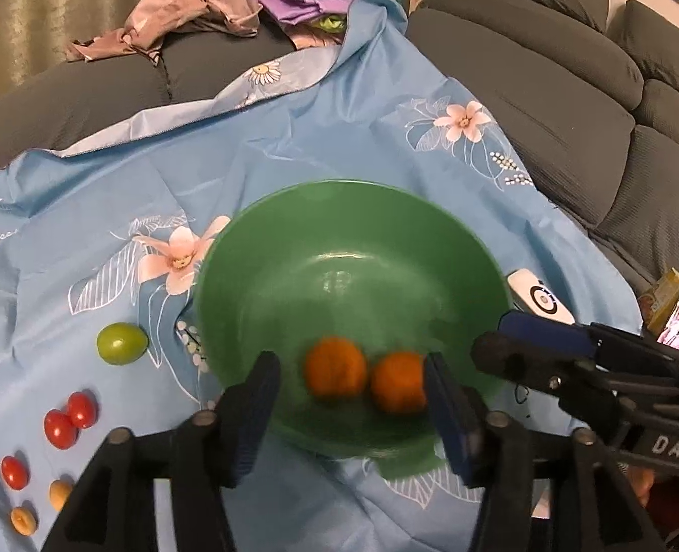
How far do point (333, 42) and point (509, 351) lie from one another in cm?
69.5

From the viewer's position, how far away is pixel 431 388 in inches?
3.79

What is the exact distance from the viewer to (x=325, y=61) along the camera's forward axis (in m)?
0.489

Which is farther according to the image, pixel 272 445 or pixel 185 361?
pixel 185 361

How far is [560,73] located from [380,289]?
75.1 centimetres

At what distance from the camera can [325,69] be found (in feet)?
1.615

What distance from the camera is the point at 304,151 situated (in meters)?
0.443

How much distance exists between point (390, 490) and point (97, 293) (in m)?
0.285

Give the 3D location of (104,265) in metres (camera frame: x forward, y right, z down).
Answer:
(0.223, -0.216, -0.011)

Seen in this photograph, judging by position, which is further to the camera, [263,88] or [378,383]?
[263,88]

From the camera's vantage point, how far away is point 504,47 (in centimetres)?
53.3

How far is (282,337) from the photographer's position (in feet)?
0.770

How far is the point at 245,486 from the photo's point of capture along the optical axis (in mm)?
159

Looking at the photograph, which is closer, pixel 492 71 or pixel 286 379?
pixel 286 379

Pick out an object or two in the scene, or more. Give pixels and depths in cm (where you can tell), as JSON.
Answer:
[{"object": "grey sofa", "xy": [607, 103]}, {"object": "yellow box", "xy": [662, 299]}, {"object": "green bowl", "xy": [355, 274], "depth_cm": 28.4}, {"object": "green fruit", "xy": [121, 343], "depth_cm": 19.1}, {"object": "cloth", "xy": [304, 143], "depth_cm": 46.1}]

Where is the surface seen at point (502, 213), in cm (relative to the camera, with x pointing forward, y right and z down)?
(41.0, 24.3, -9.4)

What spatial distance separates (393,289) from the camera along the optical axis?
0.918ft

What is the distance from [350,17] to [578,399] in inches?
26.23
